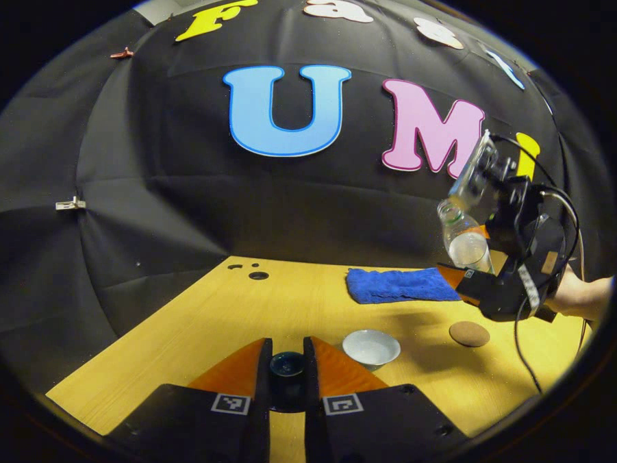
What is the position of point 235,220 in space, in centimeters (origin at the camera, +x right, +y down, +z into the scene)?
(-21.7, -3.9, 62.6)

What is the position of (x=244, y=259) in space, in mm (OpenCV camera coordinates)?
(-213, 106, 708)

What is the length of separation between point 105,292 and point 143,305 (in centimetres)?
15.4

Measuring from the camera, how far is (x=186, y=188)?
0.578 m

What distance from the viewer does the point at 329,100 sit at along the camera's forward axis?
18.46 inches

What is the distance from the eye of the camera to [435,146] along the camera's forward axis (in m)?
0.493

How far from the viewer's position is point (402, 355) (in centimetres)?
27.7

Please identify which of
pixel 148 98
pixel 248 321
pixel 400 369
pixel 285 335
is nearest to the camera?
pixel 400 369

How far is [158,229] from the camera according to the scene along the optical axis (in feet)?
1.927

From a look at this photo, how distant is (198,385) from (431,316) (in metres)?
0.470

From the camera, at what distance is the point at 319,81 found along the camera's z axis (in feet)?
1.465

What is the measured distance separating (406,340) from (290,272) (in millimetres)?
393

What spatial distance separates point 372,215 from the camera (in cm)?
59.8

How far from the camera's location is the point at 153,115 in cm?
46.4

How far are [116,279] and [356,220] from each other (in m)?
0.775

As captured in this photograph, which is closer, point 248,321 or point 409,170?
point 248,321

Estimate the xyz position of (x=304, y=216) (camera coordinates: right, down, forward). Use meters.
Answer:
(-0.011, -0.049, 0.612)

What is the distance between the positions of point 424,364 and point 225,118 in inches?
29.35

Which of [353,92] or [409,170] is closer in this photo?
[353,92]

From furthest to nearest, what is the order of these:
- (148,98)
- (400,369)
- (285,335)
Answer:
(148,98) → (285,335) → (400,369)

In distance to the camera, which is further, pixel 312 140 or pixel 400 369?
pixel 312 140

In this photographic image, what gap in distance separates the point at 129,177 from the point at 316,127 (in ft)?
1.931

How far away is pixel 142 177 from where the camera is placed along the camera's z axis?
1.757ft
